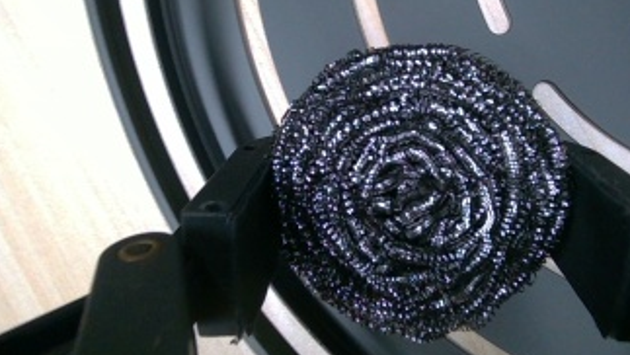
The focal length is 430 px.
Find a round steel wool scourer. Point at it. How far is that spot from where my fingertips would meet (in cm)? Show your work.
Where the fingertips would meet: at (403, 157), depth ≈ 11.2 cm
Round steel wool scourer: at (420, 166), depth ≈ 7.0 cm
Forward = object depth − fingertip depth = 7.0 − 11.2 = -4.2 cm
Right of the fingertips ≈ -0.1 cm
Down from the fingertips ≈ -0.1 cm
Straight-line distance = √(forward² + right² + down²) = √((-4.2)² + (-0.1)² + (-0.1)²) = 4.2 cm
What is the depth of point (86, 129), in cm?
15.7
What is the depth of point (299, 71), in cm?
14.8
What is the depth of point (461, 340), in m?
0.148
